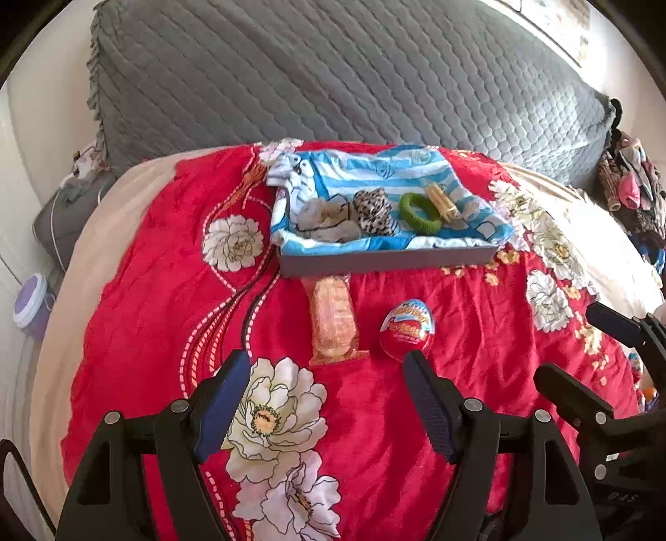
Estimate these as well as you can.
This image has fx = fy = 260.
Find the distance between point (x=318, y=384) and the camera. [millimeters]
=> Somewhere near 230 mm.
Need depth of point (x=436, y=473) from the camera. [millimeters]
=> It's about 168 mm away.
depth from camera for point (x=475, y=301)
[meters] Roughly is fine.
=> I'd say 0.28 m.
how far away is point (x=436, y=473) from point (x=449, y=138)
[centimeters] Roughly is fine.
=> Close to 79 cm.
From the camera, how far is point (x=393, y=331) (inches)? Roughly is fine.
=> Roughly 9 in.
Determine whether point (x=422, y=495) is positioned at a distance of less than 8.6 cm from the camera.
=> Nope.
